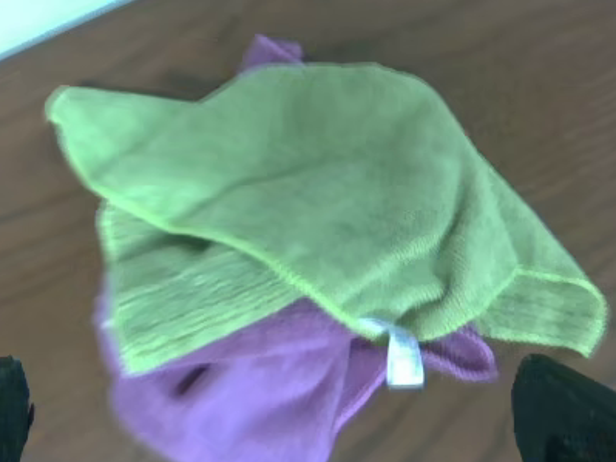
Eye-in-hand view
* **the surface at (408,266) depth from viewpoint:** 23 cm
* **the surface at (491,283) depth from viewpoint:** 24 cm
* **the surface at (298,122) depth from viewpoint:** 27 cm
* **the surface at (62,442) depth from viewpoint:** 25 cm
